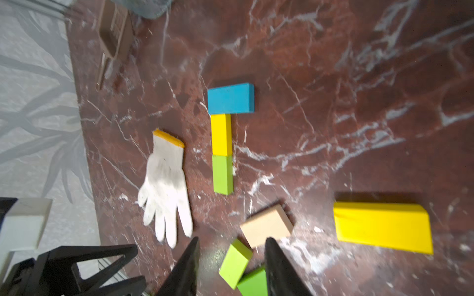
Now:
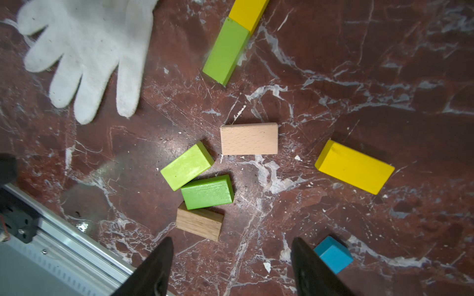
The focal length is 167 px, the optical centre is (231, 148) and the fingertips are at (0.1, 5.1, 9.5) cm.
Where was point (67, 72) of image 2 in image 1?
[159, 219]
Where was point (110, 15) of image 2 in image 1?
[166, 181]
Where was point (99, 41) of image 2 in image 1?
[166, 196]
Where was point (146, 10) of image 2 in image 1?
[178, 170]
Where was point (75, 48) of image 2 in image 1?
[158, 204]
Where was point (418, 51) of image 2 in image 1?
[359, 95]
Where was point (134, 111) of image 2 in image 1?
[192, 230]
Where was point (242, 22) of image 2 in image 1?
[220, 153]
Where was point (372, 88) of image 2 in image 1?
[341, 142]
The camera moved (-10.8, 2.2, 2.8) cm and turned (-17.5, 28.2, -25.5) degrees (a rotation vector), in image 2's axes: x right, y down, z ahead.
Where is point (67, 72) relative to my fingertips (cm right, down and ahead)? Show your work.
Same point in image 1: (159, 219)
Lens distortion: small
Without the rotation = (159, 219) rotated by (17.5, -28.2, 25.5) degrees = (7, 109)
Shift in x = 7 - 67 = -60 px
Pixels from centre = 7 - 231 = -224 px
Depth = (focal length * move right - pixels from centre * move ahead) / shift = (167 * (-10.8) - (-224) * 2.8) / (-60) = (-1803.6 - (-627.2)) / (-60) = -1176.4 / (-60) = 19.6 cm
Right of the camera ~ -19.4 cm
Down from the camera ~ -8.3 cm
Offset = (right, down, depth) - fingertips = (-19.4, -8.3, 19.6) - (0.1, 5.1, 9.5) = (-19.5, -13.4, 10.1) cm
Is that point where the fingertips would close? no
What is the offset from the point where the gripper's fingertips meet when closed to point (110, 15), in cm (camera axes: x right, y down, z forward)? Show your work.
Same point in image 1: (166, 181)
Lens distortion: small
Without the rotation = (166, 181) rotated by (17.5, -28.2, 25.5) degrees = (36, 63)
Shift in x = 36 - 110 = -74 px
Pixels from centre = 36 - 231 = -195 px
Depth = (focal length * move right - pixels from centre * move ahead) / shift = (167 * (-10.8) - (-195) * 2.8) / (-74) = (-1803.6 - (-546)) / (-74) = -1257.6 / (-74) = 17.0 cm
Right of the camera ~ -12.4 cm
Down from the camera ~ -12.7 cm
Offset = (right, down, depth) - fingertips = (-12.4, -12.7, 17.0) - (0.1, 5.1, 9.5) = (-12.5, -17.8, 7.5) cm
Is that point where the fingertips would close? no
